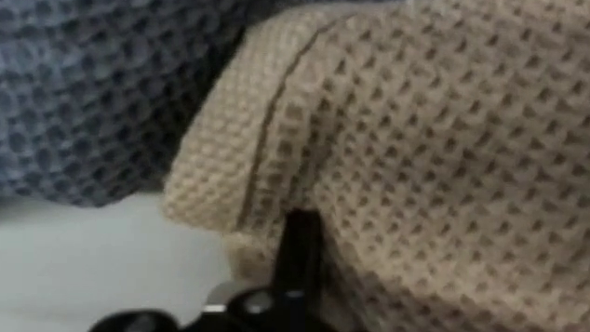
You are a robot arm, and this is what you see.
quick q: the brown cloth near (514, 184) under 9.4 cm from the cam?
Nope

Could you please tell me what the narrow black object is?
It appears to be part of the gripper, likely one of its fingers.

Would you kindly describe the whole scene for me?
A beige, textured woven cloth with a hemmed edge fills much of the view, and a blue-grey cloth with a similar texture lies beside it. A pale, smooth surface shows at the lower left, and dark gripper parts reach in from the bottom, close to the beige cloth.

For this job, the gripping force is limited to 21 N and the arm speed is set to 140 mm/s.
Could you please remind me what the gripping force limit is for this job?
The gripping force is limited to 21 N.

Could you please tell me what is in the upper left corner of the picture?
It is a blue-grey cloth with a textured, open-looking weave.

